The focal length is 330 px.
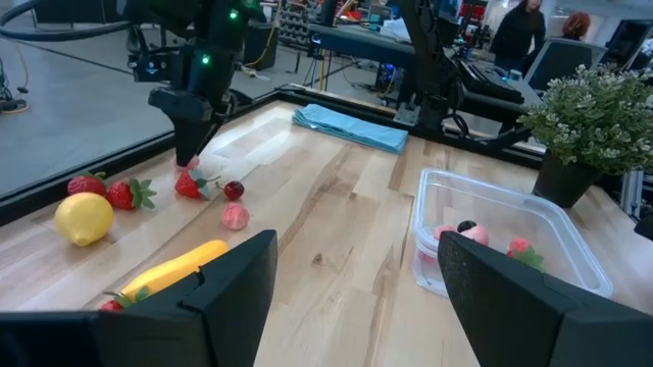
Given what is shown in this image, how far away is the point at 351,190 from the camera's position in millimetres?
484

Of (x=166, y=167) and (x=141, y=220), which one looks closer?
(x=141, y=220)

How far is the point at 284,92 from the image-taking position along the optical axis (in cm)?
80.1

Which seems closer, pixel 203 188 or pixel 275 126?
pixel 203 188

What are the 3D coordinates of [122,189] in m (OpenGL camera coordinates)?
(-0.223, -0.002, -0.355)

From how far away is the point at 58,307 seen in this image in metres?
0.253

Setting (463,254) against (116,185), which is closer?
(463,254)

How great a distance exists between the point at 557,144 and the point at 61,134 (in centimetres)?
255.1

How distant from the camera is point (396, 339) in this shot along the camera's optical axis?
275 millimetres

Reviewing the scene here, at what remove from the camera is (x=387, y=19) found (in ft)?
4.303

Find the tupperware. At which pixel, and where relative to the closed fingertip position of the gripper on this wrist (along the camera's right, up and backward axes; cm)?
(531, 218), offset (26.9, -2.5, -34.4)

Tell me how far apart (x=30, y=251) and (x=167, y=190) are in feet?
0.470

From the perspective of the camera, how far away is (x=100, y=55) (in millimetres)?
3505

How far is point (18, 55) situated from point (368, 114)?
13.070ft

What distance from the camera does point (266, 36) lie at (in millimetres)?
3858

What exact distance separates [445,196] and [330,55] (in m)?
0.816

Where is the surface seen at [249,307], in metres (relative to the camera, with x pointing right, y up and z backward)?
(-0.019, -0.029, -0.079)

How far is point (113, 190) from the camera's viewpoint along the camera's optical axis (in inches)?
13.88
